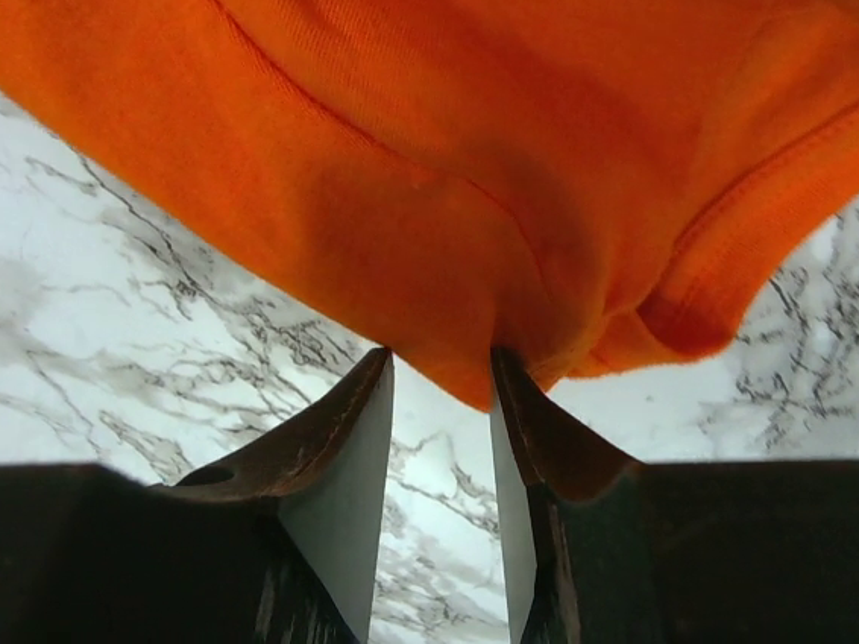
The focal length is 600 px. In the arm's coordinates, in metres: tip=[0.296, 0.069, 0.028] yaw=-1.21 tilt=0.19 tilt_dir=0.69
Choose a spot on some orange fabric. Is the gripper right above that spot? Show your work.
Orange fabric: pixel (548, 135)
Where the gripper would land: (440, 357)
Error right in the picture ≈ 0.023 m
Error up in the picture ≈ 0.058 m
Picture right, in the arm's axes = (cos(yaw), sin(yaw)) = (cos(-1.21), sin(-1.21)) = (0.353, -0.936)
Picture up, in the arm's axes = (-sin(yaw), cos(yaw)) = (0.936, 0.353)
Move = error right × picture right + error up × picture up = 0.023 × (0.353, -0.936) + 0.058 × (0.936, 0.353) = (0.062, -0.001) m
New position = tip + move = (0.296, 0.069) + (0.062, -0.001) = (0.358, 0.068) m
Length of the move = √(0.062² + (-0.001)²) = 0.062 m
Lined up (within 0.02 m)? 0.062 ≥ 0.02, so no
